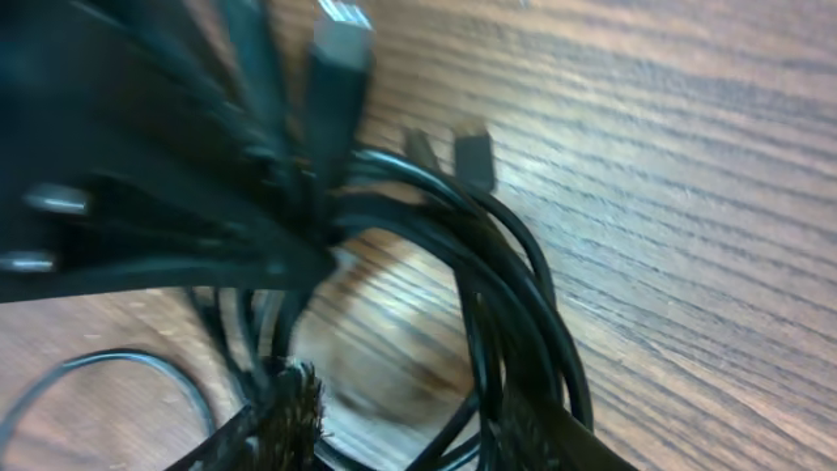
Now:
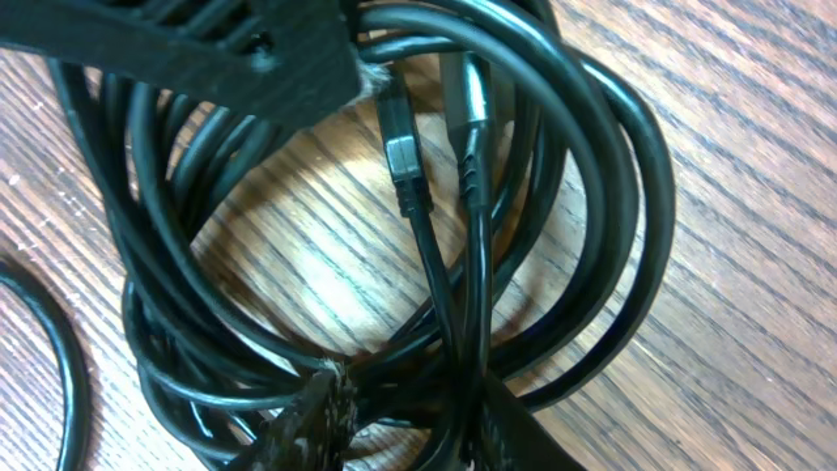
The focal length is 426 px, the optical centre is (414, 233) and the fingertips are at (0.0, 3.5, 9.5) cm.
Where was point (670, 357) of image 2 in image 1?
[597, 303]
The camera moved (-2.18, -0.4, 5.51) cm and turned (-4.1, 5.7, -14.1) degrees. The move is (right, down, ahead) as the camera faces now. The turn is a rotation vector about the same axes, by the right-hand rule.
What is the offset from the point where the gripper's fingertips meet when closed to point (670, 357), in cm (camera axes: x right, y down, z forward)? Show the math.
In image 1: (597, 303)
Lens distortion: small
With the camera's turn undone = (597, 303) rotated by (4.1, -5.7, 14.1) degrees = (530, 306)
Shift in x = 530 − 670 = -140 px
Pixels from centre = 530 − 414 = 116 px
Depth = (focal length × move right − pixels from centre × move ahead) ÷ shift = (426 × (-2.18) − 116 × 5.51) ÷ (-140) = (-928.68 − 639.16) ÷ (-140) = -1567.84 ÷ (-140) = 11.2 cm
Right of the camera = (x − centre x) × depth ÷ focal length = (670 − 414) × 11.2 ÷ 426 = 6.7 cm
Down from the camera = (y − centre y) × depth ÷ focal length = (357 − 233) × 11.2 ÷ 426 = 3.3 cm
From the fingertips = (right, down, depth) − fingertips = (6.7, 3.3, 11.2) − (0.0, 3.5, 9.5) = (6.7, -0.2, 1.7) cm
Would closing now pinch that exact spot? no
